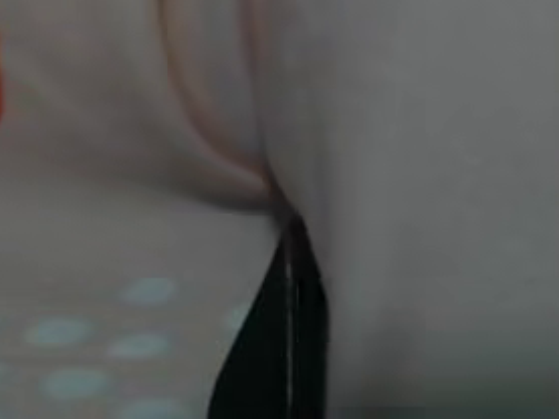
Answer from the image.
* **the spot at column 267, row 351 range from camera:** 7cm
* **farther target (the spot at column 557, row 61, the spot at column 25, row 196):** the spot at column 25, row 196
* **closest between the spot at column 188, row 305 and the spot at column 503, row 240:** the spot at column 503, row 240
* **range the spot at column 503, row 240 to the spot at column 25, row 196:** 6cm
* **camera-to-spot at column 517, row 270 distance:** 7cm
